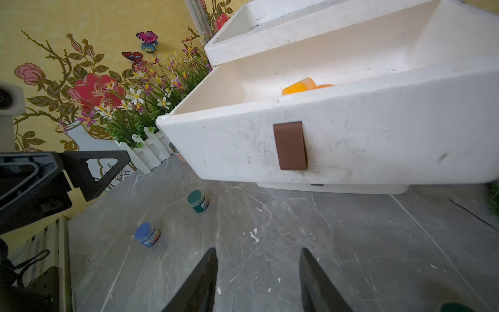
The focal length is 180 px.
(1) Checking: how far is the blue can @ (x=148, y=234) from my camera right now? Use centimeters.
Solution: Approximately 33.1cm.
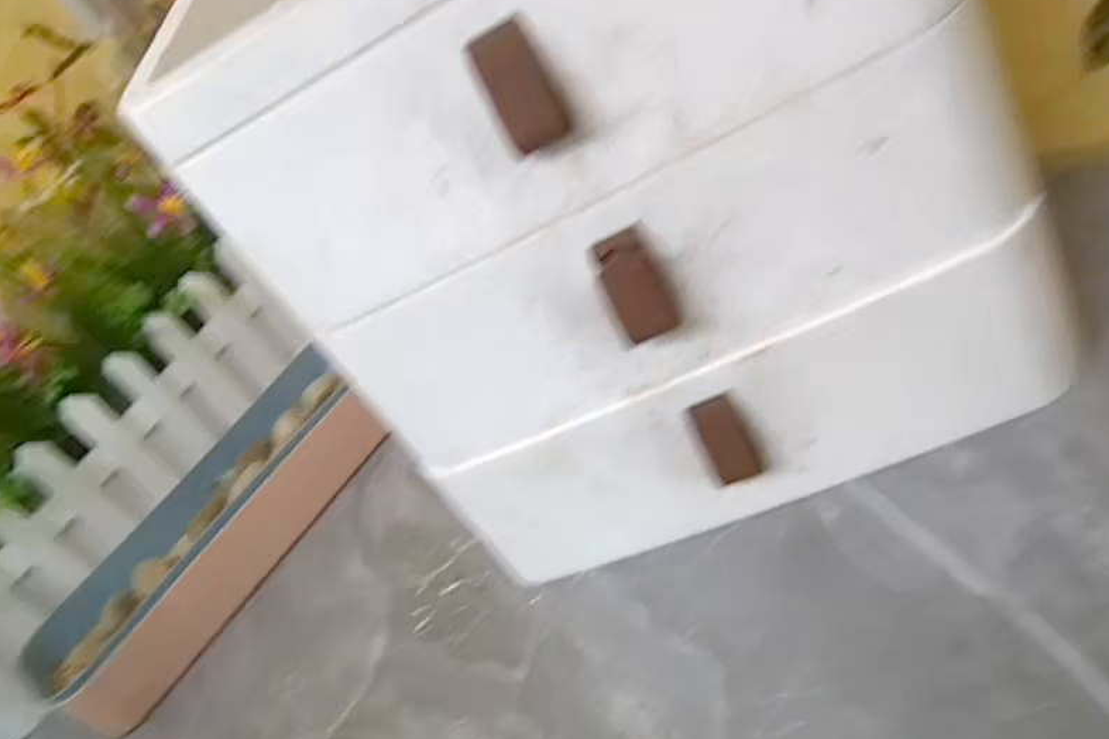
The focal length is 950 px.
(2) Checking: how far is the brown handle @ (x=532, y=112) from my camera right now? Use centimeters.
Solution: Approximately 29.6cm.
